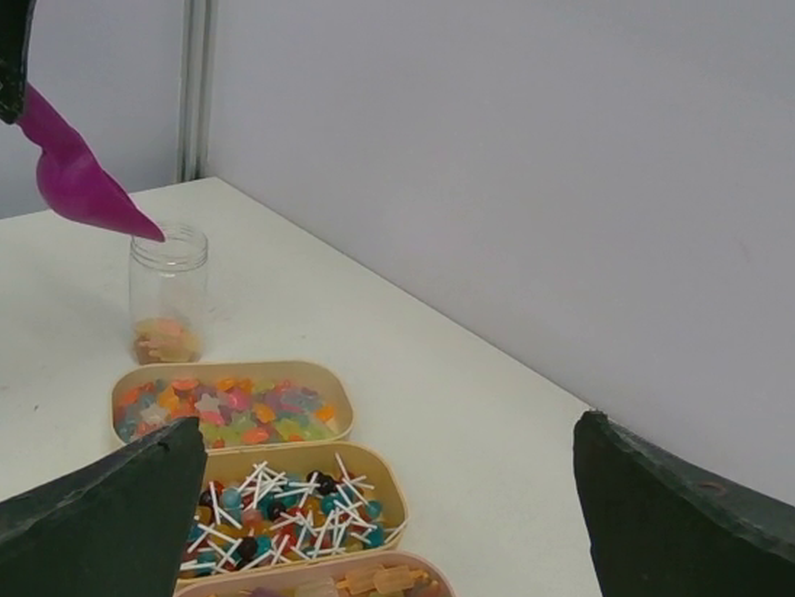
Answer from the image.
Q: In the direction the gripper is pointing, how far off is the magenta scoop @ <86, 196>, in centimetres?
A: ~25.9 centimetres
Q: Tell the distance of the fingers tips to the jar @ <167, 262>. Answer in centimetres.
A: ~42.1 centimetres
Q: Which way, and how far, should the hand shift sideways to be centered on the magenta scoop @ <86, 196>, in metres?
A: Left 0.200 metres
